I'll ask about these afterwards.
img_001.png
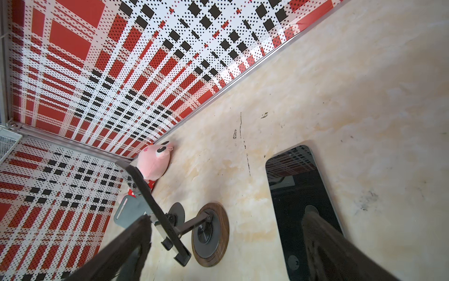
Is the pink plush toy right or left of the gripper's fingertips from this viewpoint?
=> left
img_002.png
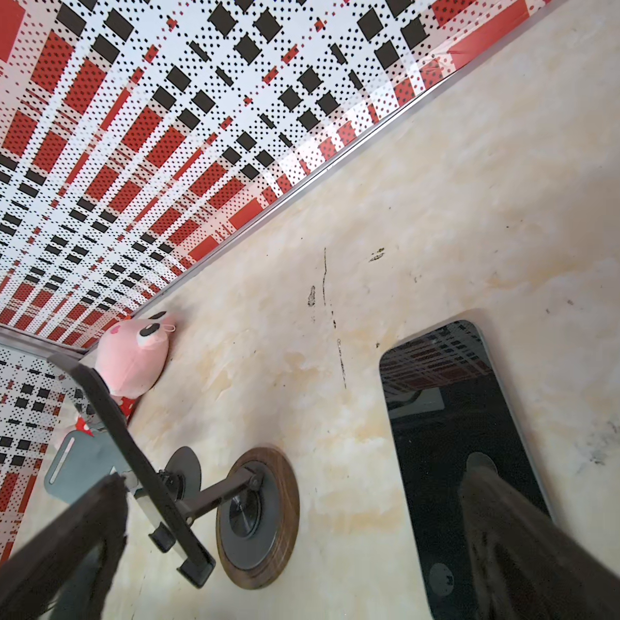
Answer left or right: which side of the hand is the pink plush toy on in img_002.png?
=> left
